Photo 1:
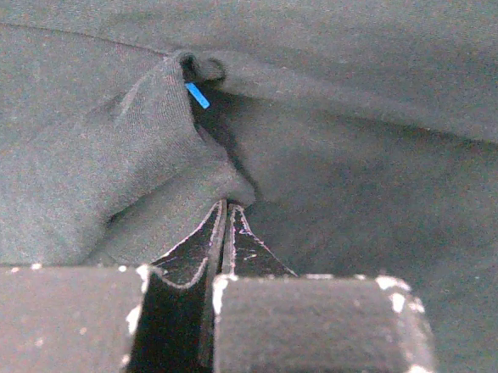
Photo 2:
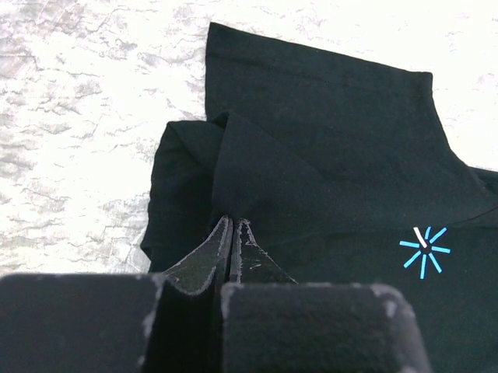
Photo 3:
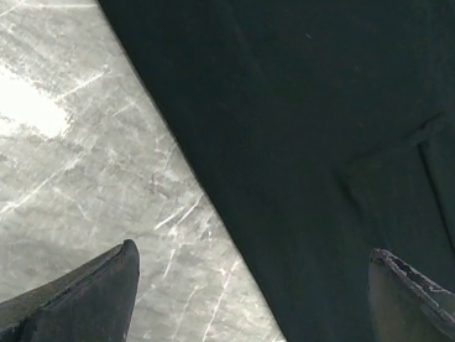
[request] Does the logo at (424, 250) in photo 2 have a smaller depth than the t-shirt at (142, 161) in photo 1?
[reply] no
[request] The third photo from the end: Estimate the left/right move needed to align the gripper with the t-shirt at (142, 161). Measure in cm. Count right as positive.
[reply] -2.5
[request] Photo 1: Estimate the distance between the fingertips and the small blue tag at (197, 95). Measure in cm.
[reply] 5.2
